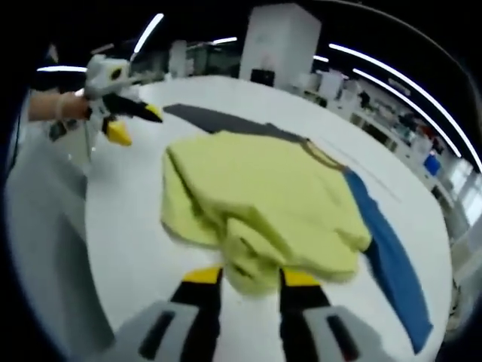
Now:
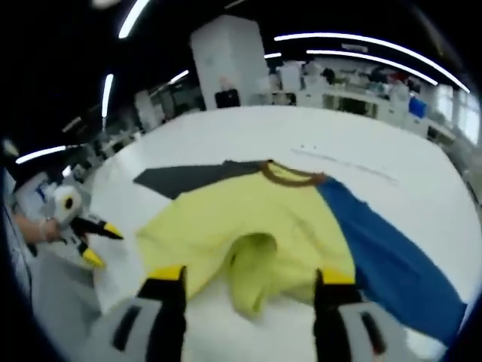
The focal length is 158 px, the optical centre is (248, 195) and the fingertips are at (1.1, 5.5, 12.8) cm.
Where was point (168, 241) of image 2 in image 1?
[198, 166]
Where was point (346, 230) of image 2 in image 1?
[362, 212]
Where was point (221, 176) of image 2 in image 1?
[264, 133]
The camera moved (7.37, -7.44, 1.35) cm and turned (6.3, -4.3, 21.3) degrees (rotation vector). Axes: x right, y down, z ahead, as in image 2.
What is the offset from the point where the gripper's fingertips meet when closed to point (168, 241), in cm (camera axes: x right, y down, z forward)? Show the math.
Match in image 1: (198, 166)
Lens distortion: too large to triangulate
Estimated depth: about 22.2 cm
Right of the camera: about -12.7 cm
Down from the camera: about 7.4 cm
Offset = (right, down, depth) - fingertips = (-12.7, 7.4, 22.2) - (1.1, 5.5, 12.8) = (-13.8, 1.9, 9.4) cm
Between the fingers? no
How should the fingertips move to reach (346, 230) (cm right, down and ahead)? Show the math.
Match in image 1: (362, 212)
Lens distortion: too large to triangulate
Estimated depth: about 19.3 cm
Right of the camera: about 14.1 cm
Down from the camera: about 5.0 cm
Offset = (right, down, depth) - fingertips = (14.1, 5.0, 19.3) - (1.1, 5.5, 12.8) = (13.0, -0.5, 6.5) cm
Between the fingers? no
